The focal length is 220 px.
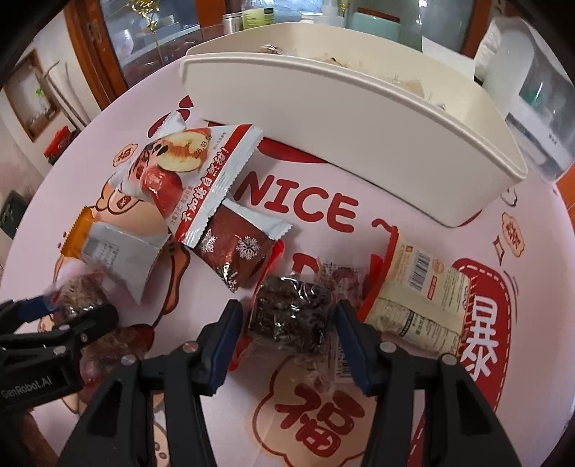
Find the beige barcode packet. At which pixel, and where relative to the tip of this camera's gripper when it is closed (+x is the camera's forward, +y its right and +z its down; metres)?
[420, 298], offset (-0.018, 0.078, -0.006)

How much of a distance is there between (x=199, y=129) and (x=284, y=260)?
0.108 m

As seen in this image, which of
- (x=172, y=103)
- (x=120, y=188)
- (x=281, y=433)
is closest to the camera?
(x=281, y=433)

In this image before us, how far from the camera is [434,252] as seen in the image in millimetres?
139

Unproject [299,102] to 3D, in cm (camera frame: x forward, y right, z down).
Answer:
(13.0, 0.8, -10.1)

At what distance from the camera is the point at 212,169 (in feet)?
0.435

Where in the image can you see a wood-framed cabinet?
[119,47]

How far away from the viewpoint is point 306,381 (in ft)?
0.351

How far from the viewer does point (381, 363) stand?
0.231 ft

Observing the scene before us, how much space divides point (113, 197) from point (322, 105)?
20.6cm

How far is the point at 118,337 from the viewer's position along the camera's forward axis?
10.5cm

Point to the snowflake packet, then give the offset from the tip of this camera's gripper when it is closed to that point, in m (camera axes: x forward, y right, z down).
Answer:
(237, 251), offset (-0.006, -0.030, -0.034)

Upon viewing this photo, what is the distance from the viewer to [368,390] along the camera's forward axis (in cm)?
6.3

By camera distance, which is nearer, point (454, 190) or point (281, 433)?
point (281, 433)

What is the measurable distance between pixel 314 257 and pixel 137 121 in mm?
317

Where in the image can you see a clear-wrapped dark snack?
[291,316]

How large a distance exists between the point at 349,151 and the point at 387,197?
47 millimetres

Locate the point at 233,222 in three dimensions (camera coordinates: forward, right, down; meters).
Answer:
(0.128, -0.033, -0.015)

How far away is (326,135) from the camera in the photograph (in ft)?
0.476

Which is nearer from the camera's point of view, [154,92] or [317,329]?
[317,329]

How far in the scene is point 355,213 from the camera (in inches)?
5.99
